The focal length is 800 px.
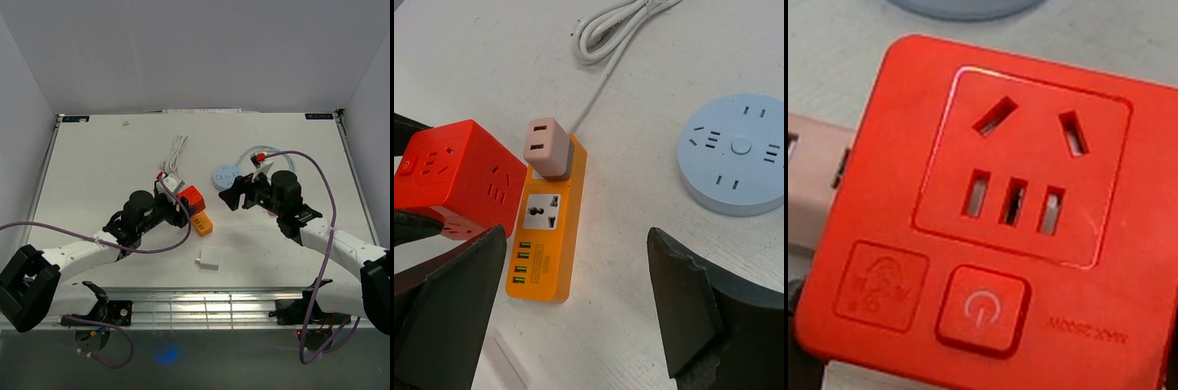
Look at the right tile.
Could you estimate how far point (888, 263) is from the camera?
0.127 meters

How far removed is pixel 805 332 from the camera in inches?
4.95

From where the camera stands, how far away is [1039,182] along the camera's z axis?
13.0 cm

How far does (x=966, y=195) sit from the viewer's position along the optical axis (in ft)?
0.429

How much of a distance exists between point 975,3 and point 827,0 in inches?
2.40

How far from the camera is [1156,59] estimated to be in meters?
0.322

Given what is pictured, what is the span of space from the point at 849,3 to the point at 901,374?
0.762ft

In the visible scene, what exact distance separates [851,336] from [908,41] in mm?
53

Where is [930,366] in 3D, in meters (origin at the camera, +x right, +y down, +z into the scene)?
(-0.008, 0.026, 0.122)

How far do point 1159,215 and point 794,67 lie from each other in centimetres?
21.6

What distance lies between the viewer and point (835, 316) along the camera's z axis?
0.125 m

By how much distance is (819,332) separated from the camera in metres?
0.125

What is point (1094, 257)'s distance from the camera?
12.5cm

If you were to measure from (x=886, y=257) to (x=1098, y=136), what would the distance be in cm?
4.0

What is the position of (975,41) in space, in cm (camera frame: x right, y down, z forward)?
(-0.3, -6.1, 32.1)

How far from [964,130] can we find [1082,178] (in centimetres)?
2.1

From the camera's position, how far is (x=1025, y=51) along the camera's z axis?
32.0cm

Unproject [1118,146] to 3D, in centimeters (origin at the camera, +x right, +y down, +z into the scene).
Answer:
(2.3, -0.8, 13.2)
